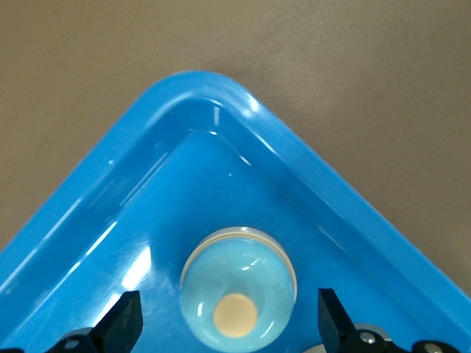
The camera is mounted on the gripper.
Question: State the distance between the gripper fingertips and the bell. Measure in inches. Tell me briefly.
Answer: The separation between the fingertips and the bell measures 0.9 inches.

